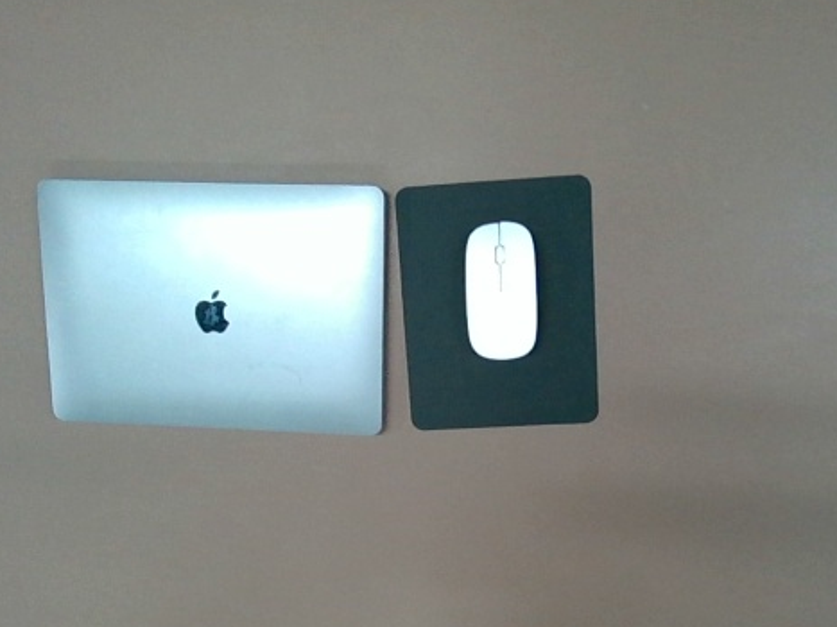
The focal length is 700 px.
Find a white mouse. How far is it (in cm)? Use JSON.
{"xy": [500, 246], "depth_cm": 57.5}
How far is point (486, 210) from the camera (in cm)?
58.5
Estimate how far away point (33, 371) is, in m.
0.63
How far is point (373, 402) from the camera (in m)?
0.61
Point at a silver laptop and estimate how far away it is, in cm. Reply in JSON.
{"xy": [210, 303], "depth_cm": 60.4}
